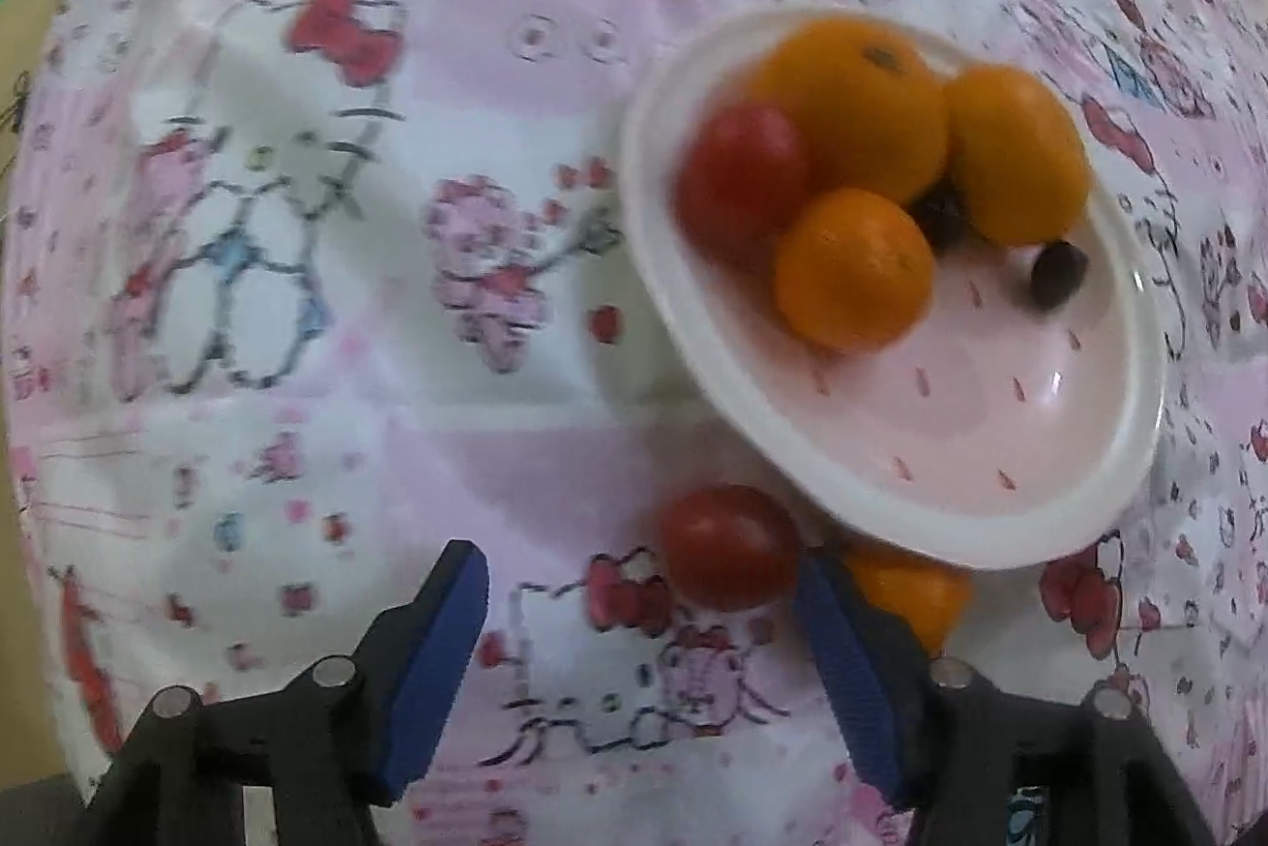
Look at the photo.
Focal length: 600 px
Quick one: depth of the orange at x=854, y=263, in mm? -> ~131 mm
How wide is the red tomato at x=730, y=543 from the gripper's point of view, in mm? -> ~31 mm
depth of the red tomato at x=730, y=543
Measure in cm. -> ~12.8 cm
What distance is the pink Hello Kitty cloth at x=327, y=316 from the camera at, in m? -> ~0.135 m
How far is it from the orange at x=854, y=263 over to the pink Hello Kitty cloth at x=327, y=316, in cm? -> ~13.0 cm
